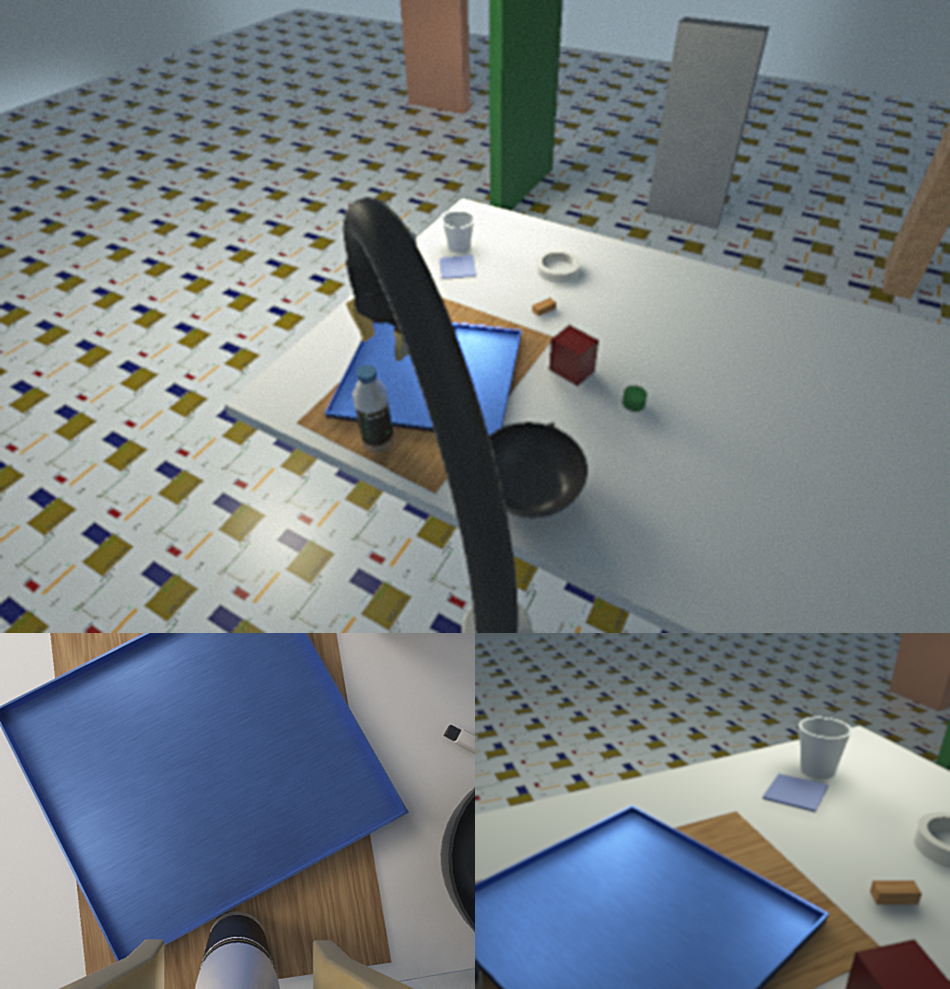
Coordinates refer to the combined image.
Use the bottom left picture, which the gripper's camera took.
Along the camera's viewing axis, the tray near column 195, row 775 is 333 mm out.
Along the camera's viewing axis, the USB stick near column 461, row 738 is 333 mm out.
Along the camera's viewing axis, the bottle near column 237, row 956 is 211 mm out.
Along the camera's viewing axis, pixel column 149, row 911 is 323 mm out.
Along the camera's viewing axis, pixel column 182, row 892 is 325 mm out.
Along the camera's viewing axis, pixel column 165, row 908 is 324 mm out.
